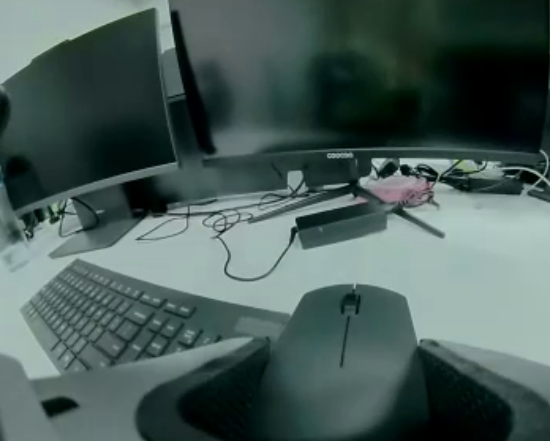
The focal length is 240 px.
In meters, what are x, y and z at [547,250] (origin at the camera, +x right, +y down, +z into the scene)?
(0.344, 0.038, 0.177)

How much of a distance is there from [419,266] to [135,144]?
547mm

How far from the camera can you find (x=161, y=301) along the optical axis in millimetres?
236

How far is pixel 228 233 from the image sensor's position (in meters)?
0.43

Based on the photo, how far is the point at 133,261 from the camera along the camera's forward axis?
40.2cm

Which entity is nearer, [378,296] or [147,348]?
[378,296]

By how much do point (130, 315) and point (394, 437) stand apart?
0.835ft

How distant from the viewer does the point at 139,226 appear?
21.94 inches

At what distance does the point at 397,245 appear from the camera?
280 millimetres

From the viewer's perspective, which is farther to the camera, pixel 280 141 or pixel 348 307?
pixel 280 141

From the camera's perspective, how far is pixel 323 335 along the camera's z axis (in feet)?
0.29

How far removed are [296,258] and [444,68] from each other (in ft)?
1.06

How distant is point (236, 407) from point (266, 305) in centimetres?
17.3

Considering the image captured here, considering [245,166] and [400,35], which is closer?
[400,35]

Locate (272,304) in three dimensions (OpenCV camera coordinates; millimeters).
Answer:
(-5, 85, 240)

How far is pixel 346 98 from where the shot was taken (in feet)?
1.05

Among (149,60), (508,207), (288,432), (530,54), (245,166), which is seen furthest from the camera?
(245,166)

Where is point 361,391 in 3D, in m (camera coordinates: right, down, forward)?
(0.025, 0.056, 0.064)

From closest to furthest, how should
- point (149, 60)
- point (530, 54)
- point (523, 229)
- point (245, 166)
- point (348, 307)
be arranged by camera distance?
point (348, 307) < point (530, 54) < point (523, 229) < point (149, 60) < point (245, 166)

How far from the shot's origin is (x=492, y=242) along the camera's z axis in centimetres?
22.9

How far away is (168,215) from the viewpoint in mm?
588

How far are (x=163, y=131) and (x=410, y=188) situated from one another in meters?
0.49

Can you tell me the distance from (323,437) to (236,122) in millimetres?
465
